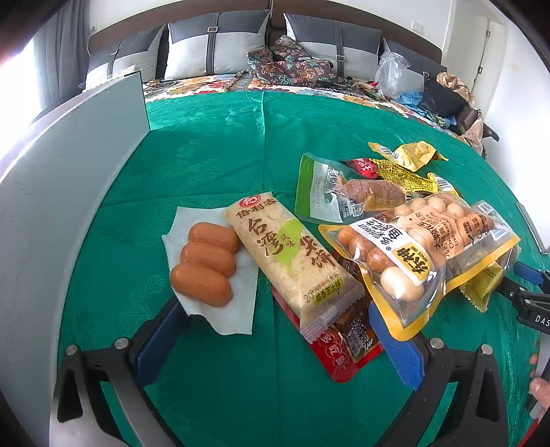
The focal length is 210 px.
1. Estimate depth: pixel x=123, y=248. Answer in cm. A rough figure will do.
Roughly 13 cm from the viewpoint.
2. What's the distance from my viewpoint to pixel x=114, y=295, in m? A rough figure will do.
Approximately 0.11 m.
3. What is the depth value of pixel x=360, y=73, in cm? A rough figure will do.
Somewhere near 84 cm.
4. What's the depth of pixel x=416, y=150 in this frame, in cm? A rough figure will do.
It's about 24 cm away.
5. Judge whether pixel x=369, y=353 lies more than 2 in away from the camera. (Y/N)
Y
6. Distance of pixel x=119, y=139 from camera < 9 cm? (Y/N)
N
